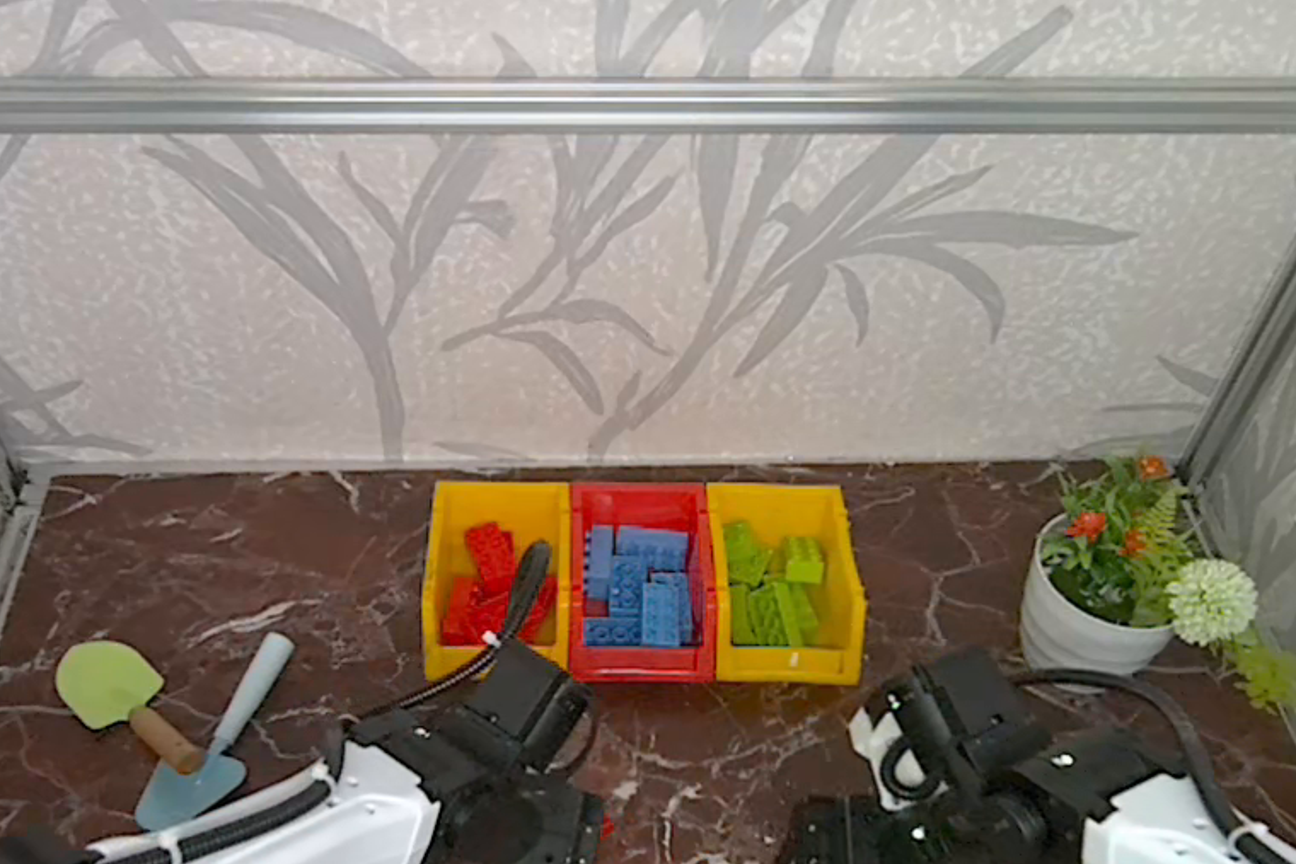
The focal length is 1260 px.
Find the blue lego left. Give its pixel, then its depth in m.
(640, 573), 1.112 m
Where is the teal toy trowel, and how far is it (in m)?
(270, 656), 1.060 m
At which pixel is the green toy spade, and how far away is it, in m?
(103, 684), 1.074 m
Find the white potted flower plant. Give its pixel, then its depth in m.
(1119, 573), 0.963 m
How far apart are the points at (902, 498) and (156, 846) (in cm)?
88.9
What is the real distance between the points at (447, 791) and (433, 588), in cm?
42.9
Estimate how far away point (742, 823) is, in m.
0.992
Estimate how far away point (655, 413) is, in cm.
122.8
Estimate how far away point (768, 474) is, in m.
1.233
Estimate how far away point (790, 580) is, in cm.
110.4
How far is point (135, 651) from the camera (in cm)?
108.9
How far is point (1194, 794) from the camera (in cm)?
58.5
